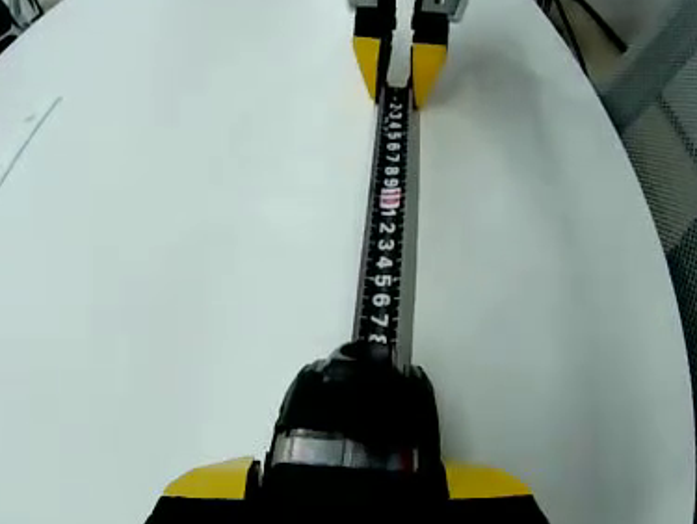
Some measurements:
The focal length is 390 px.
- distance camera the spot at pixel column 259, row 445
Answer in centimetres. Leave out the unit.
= 16.4
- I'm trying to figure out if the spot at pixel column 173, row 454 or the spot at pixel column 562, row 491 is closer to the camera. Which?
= spot at pixel column 562, row 491
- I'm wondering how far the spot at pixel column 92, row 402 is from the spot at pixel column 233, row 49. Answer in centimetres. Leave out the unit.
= 34.3
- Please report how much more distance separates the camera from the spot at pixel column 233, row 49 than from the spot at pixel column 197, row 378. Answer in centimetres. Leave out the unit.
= 16.7
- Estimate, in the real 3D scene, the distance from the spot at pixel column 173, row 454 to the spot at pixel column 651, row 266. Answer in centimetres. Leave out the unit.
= 28.1
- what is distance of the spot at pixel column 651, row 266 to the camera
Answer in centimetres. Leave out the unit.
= 18.2
